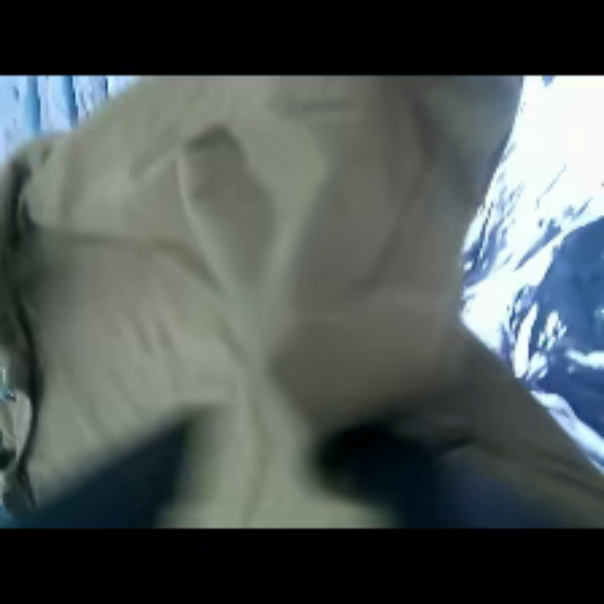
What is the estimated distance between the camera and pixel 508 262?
235mm

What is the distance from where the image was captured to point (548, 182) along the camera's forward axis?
21.5cm

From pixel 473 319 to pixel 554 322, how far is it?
0.031 m

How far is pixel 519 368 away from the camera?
0.246 m

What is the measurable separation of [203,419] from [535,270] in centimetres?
13.8

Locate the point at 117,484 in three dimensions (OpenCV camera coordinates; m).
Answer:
(-0.030, 0.031, 0.128)

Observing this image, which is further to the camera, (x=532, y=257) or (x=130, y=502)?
(x=532, y=257)

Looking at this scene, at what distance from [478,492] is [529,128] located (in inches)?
5.50

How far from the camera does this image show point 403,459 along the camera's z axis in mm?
153

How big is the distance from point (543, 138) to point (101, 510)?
0.609ft

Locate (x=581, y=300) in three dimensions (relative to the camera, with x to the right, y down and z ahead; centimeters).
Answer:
(11.3, -1.2, 22.1)

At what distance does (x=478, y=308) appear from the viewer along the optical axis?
24.9cm

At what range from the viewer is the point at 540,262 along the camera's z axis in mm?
226

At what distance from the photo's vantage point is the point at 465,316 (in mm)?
253

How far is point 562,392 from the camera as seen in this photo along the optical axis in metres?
0.237

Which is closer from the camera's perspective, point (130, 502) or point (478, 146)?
point (130, 502)

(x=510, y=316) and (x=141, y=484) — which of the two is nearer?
(x=141, y=484)

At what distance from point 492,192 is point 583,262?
0.041 metres

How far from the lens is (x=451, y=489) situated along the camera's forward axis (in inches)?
5.27

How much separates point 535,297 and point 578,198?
1.55 inches

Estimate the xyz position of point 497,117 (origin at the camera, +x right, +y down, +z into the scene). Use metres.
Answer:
(0.082, -0.076, 0.217)
